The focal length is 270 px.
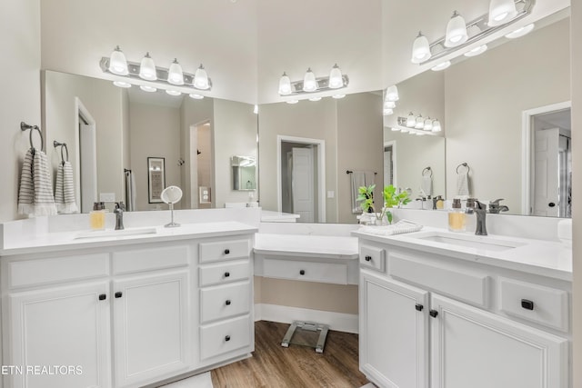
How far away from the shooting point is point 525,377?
973 millimetres

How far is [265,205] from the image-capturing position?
8.36 ft

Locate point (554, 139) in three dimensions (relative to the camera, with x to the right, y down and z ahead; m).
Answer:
(1.27, -0.26, 1.31)

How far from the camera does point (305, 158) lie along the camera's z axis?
2.42 metres

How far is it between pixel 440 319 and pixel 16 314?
78.8 inches

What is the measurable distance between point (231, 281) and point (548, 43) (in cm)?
223

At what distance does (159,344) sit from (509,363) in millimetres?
1756

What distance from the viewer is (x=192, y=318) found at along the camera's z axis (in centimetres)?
175

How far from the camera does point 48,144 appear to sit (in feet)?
5.92

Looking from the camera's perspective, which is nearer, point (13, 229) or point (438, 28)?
point (13, 229)

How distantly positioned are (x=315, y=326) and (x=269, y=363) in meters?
0.57

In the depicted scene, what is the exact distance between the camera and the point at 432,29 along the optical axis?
1933 mm

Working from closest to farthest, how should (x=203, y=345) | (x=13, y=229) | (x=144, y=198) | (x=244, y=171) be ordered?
(x=13, y=229)
(x=203, y=345)
(x=144, y=198)
(x=244, y=171)

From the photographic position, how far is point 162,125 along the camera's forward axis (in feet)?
7.25

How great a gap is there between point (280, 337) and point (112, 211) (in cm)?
165

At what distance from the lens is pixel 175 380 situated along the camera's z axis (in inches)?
68.7

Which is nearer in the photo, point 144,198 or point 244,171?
point 144,198

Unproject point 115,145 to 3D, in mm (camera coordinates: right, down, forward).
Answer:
(-1309, -360, 2039)

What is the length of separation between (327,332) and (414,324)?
3.71 feet

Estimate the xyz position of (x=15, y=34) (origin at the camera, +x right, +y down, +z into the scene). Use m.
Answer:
(-1.50, -0.87, 1.49)

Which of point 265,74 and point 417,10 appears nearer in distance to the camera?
point 417,10

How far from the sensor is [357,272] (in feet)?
5.83

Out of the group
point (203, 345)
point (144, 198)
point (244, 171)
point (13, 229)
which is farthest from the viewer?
point (244, 171)
